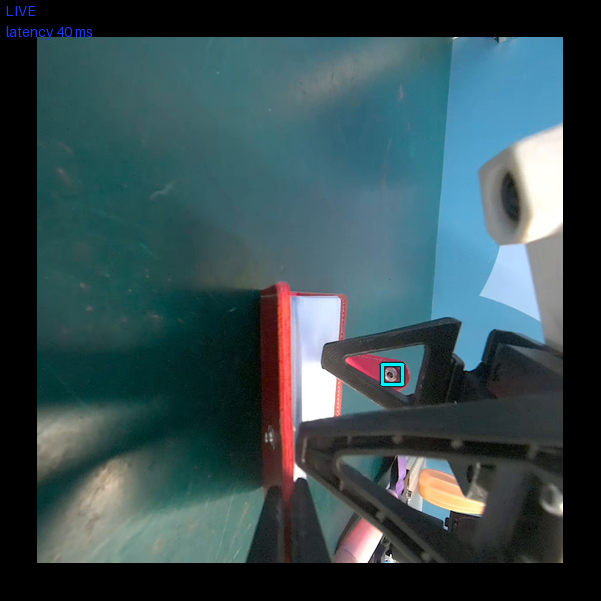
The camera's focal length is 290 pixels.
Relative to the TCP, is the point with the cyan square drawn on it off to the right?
yes

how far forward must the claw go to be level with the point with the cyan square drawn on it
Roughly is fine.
84 millimetres

